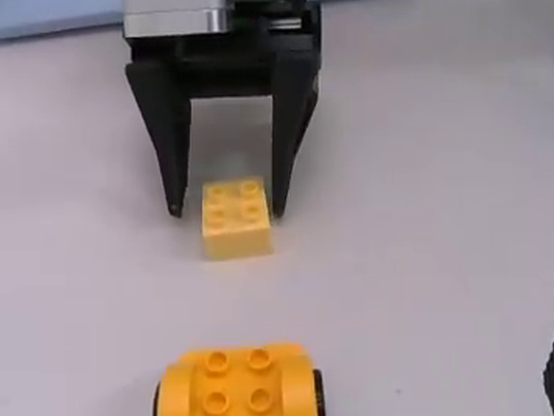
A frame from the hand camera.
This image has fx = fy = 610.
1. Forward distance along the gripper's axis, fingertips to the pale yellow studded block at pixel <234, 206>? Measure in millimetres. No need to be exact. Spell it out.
one hundred eighty-three millimetres
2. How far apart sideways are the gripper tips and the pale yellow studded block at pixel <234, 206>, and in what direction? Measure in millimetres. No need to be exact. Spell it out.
ten millimetres left
